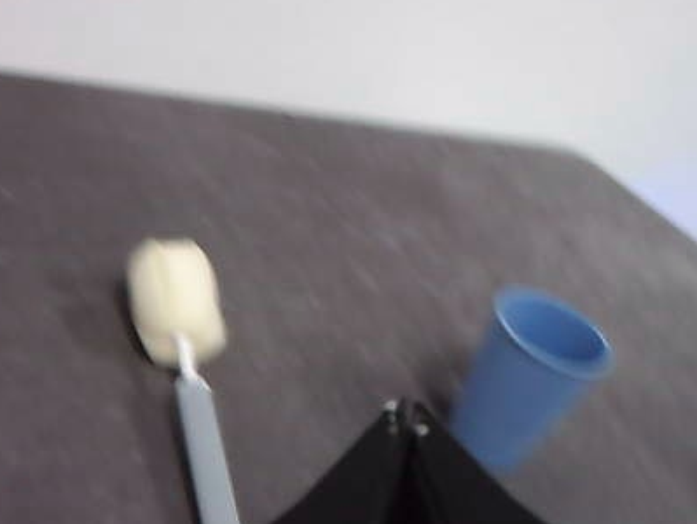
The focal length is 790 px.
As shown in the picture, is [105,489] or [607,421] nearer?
[105,489]

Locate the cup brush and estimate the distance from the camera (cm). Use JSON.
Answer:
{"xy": [187, 376], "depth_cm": 48.6}

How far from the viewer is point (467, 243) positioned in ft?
2.73

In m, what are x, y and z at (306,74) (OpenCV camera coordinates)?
(-0.049, -0.222, 0.946)

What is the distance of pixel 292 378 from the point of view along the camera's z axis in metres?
0.55

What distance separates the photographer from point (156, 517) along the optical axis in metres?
0.42

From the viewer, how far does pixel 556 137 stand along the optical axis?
1207mm

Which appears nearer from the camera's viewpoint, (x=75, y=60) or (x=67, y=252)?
(x=67, y=252)

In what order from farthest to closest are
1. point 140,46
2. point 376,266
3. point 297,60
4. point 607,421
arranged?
point 297,60 → point 140,46 → point 376,266 → point 607,421

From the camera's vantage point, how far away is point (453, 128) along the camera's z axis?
1.10 metres

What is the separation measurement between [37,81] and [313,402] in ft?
1.54

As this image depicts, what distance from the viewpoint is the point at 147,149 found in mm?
766

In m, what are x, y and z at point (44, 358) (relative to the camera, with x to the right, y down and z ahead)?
(-0.182, 0.059, 0.493)

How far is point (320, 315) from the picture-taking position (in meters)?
0.63

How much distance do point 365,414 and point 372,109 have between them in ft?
1.86

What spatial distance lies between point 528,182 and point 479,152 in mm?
81

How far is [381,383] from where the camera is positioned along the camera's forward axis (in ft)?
1.89

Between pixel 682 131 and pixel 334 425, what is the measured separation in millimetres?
1058
